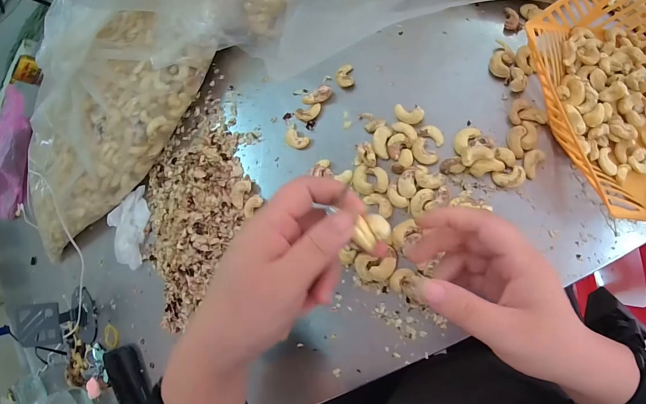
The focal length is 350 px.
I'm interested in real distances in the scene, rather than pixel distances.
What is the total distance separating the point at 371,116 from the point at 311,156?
0.209ft

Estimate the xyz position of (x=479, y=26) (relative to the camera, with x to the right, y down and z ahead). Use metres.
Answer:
(0.131, -0.175, 0.283)

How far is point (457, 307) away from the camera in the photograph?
0.17 metres

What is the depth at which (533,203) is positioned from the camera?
0.812 feet

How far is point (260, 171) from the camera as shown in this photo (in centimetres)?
34.0

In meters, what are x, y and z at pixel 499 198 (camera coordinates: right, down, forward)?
(0.139, -0.006, 0.257)

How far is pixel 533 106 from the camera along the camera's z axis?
252 millimetres

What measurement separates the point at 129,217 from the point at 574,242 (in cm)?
47.3

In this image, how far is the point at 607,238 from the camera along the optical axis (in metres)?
0.22

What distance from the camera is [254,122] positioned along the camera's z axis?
34.7 cm

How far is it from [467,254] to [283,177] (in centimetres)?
18.5

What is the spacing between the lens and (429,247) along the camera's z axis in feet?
0.69

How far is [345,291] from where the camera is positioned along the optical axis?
0.966ft

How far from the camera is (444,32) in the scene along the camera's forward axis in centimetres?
29.2

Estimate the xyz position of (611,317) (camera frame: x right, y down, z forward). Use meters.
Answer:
(0.214, 0.080, 0.187)
